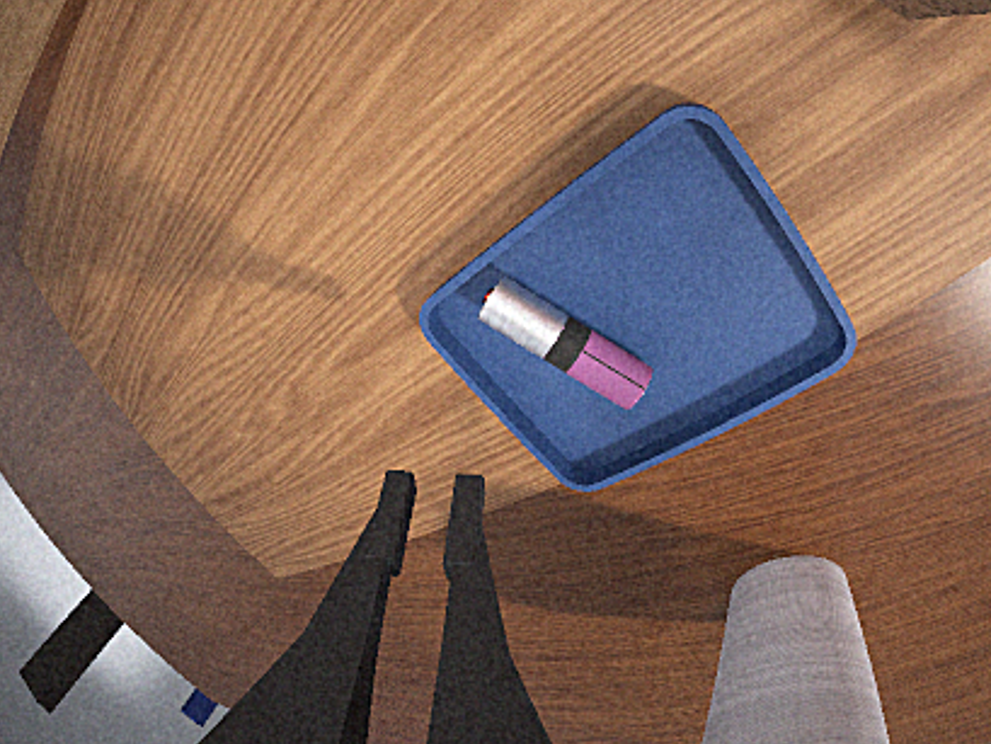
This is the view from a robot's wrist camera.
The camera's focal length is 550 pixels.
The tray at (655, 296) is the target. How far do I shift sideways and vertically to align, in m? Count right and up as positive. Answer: 0.055, 0.021
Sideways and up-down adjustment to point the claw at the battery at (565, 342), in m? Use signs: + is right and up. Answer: 0.031, 0.012
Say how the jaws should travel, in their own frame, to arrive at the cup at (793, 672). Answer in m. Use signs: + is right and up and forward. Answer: 0.106, -0.073, -0.029
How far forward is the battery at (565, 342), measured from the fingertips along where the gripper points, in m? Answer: 0.039
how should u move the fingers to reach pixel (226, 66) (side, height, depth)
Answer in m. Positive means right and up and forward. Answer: -0.084, 0.084, 0.093
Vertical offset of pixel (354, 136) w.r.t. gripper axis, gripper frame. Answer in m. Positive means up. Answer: 0.059
